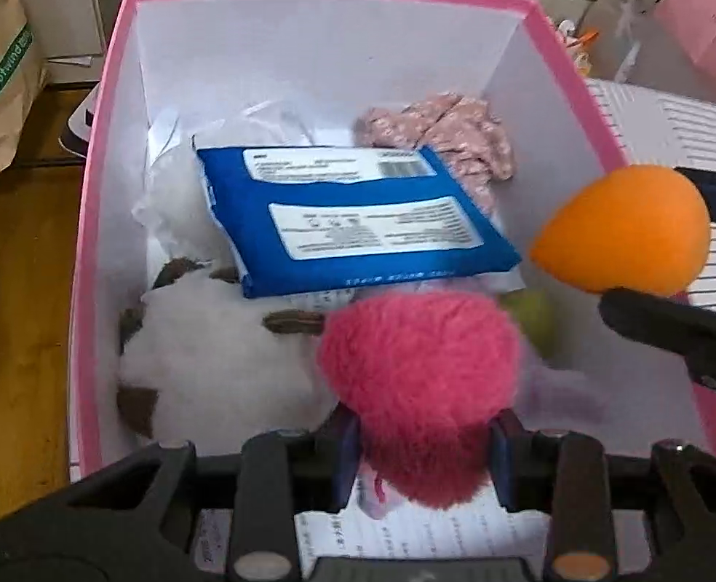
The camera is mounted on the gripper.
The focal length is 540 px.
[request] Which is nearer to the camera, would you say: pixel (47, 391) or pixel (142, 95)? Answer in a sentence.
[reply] That would be pixel (142, 95).
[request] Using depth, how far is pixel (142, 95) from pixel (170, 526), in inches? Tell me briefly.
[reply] Best guess: 9.5 inches.
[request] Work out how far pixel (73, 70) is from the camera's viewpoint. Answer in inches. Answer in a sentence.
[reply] I'd say 42.5 inches.
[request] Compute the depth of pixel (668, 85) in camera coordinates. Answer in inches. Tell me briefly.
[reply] Around 39.8 inches.
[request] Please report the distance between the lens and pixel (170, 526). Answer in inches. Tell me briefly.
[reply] Maybe 3.0 inches.
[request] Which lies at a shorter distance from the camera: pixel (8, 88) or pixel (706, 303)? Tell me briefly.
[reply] pixel (706, 303)
